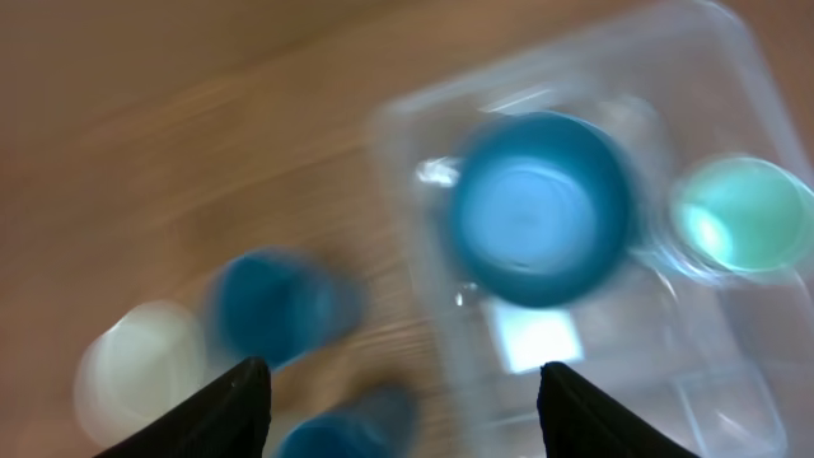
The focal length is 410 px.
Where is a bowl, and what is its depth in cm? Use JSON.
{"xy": [541, 209], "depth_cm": 39.8}
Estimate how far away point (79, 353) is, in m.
0.517
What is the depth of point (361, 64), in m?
0.493
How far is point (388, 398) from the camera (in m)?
0.405
